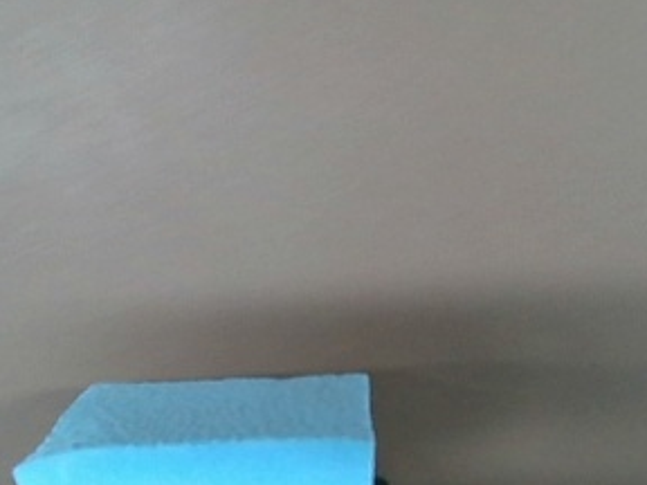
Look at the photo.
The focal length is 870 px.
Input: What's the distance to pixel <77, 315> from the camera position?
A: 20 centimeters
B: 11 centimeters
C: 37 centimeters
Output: A
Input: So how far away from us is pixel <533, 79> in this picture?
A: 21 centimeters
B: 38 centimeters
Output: A
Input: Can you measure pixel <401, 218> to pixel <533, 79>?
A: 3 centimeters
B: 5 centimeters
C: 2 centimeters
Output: B
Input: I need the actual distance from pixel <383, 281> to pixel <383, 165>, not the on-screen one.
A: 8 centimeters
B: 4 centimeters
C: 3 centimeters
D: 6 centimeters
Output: C
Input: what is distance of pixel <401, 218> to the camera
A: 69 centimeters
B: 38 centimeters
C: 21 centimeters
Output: C
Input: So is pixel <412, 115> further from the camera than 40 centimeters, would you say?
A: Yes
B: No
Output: B
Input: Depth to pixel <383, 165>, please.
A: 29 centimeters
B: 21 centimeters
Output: B
